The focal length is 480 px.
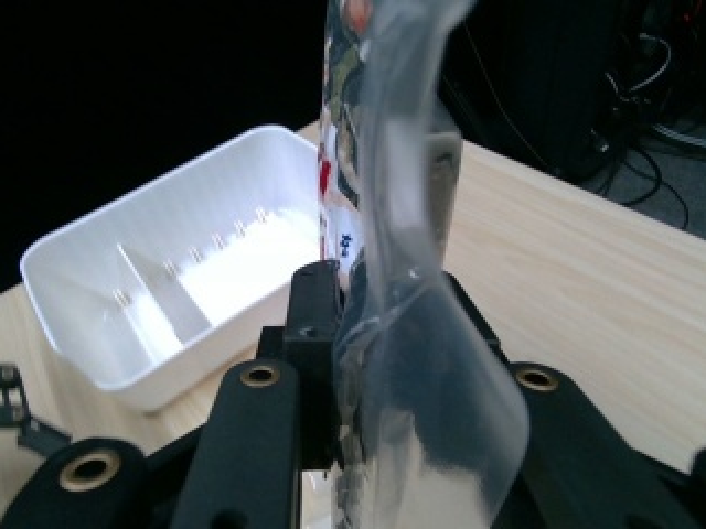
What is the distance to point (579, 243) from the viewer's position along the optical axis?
0.406 metres

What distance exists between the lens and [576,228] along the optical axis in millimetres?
419

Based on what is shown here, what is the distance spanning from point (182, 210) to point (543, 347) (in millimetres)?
320

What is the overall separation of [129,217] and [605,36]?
1.196 m

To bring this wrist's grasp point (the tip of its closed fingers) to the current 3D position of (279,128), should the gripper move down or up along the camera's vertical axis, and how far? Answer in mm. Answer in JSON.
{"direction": "up", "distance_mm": 134}

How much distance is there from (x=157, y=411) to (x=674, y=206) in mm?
1509

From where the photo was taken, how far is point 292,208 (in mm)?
481

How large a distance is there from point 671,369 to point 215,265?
0.361 m

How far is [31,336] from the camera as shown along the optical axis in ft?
1.358

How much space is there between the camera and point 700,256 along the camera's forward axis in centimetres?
37.9

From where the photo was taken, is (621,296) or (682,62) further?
(682,62)

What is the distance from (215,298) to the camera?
0.416 metres

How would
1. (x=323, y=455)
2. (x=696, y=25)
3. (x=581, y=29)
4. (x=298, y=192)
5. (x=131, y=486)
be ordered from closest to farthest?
(x=131, y=486)
(x=323, y=455)
(x=298, y=192)
(x=581, y=29)
(x=696, y=25)

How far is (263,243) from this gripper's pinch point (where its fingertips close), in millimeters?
359

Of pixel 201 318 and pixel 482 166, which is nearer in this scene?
pixel 201 318

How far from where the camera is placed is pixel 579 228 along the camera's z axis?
16.50 inches

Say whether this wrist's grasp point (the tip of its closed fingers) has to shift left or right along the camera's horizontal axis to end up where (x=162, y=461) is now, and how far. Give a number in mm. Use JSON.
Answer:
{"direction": "left", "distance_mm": 27}

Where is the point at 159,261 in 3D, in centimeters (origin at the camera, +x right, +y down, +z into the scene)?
(-17.7, -0.3, 42.7)

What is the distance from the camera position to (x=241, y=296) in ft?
1.362

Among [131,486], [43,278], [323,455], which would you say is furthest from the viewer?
[43,278]

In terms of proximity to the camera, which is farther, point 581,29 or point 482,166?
point 581,29

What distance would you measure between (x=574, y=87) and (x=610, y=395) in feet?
3.889

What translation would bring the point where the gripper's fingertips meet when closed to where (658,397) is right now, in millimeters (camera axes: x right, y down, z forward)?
(182, 72, 187)

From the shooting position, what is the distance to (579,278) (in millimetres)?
378

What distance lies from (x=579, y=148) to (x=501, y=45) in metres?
0.358

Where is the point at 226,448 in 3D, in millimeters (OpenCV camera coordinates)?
(-16, 23, 59)

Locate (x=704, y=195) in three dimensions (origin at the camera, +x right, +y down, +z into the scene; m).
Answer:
(0.990, -0.196, 1.415)
